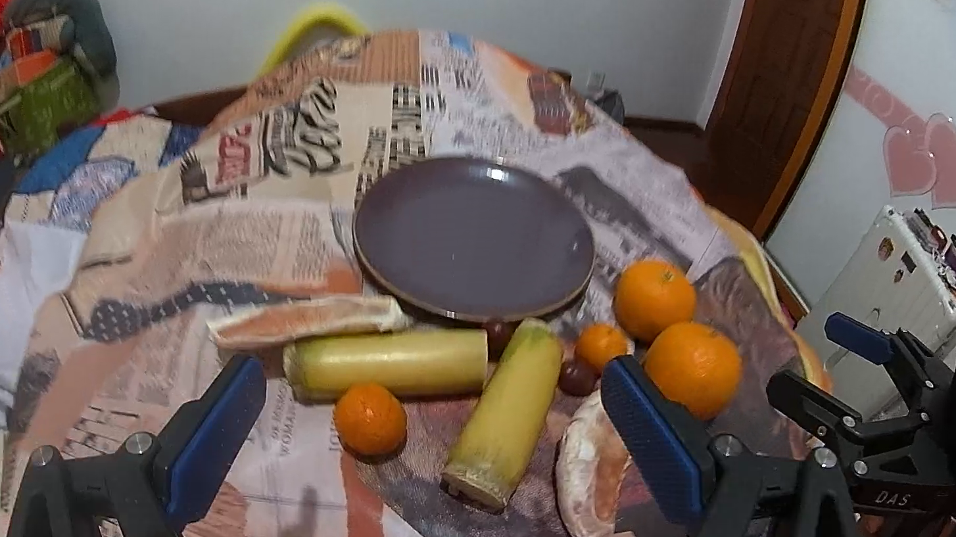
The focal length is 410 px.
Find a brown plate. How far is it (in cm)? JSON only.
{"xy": [467, 238], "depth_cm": 32.5}
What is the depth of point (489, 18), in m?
1.455
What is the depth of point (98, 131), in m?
0.728
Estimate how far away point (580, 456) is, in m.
0.170
